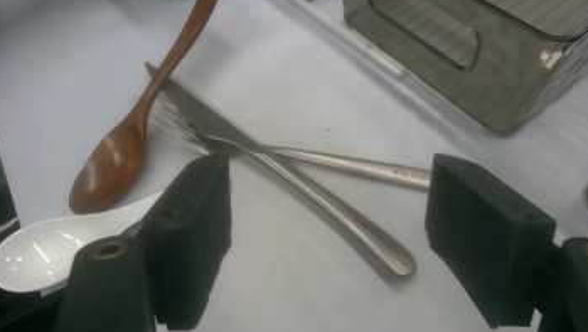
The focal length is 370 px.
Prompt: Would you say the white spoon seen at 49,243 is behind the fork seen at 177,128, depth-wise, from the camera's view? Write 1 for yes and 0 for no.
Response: 0

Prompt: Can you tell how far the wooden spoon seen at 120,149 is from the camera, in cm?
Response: 23.2 cm

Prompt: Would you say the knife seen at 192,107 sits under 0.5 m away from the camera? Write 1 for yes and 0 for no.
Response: 1

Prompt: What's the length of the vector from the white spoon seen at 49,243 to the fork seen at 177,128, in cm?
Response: 10.0 cm

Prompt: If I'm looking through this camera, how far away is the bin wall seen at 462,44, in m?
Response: 0.249 m

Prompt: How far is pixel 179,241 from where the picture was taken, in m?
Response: 0.067 m

